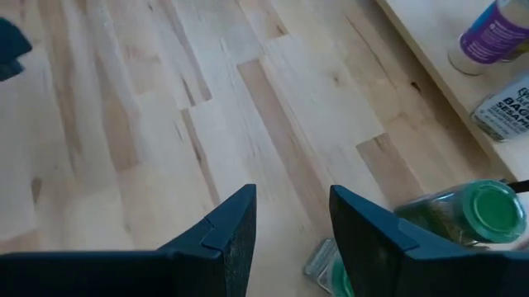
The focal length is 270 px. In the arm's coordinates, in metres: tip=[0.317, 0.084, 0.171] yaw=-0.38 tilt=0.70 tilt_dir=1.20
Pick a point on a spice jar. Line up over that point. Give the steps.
Spice jar: pixel (473, 214)
Going straight down, the gripper lands at: (279, 226)
Error right in the picture ≈ 0.132 m
Error up in the picture ≈ 0.002 m
Picture right, in the arm's axes = (cos(yaw), sin(yaw)) = (cos(-0.38), sin(-0.38)) = (0.929, -0.371)
Picture up, in the arm's axes = (-sin(yaw), cos(yaw)) = (0.371, 0.929)
Move = error right × picture right + error up × picture up = 0.132 × (0.929, -0.371) + 0.002 × (0.371, 0.929) = (0.123, -0.047) m
New position = tip + move = (0.317, 0.084) + (0.123, -0.047) = (0.440, 0.037) m
Length of the move = √(0.123² + (-0.047)²) = 0.132 m
Lined up before the move (within 0.02 m)? 0.132 ≥ 0.02, so no
